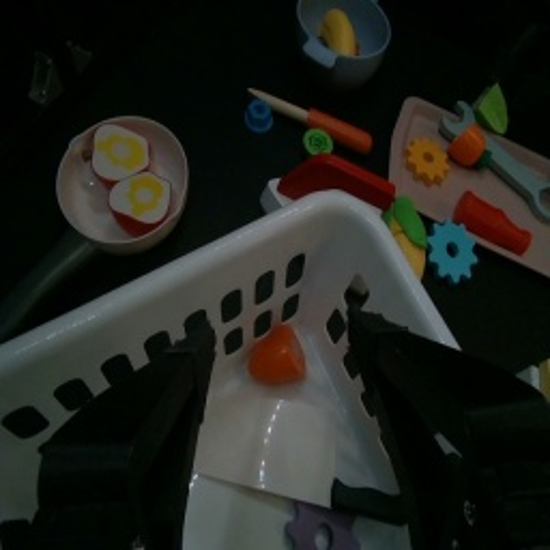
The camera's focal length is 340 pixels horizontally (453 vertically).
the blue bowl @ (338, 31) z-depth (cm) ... 42.9
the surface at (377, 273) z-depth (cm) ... 21.6
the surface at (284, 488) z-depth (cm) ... 24.3
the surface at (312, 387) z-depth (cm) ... 28.0
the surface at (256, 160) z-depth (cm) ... 37.2
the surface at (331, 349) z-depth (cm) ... 27.8
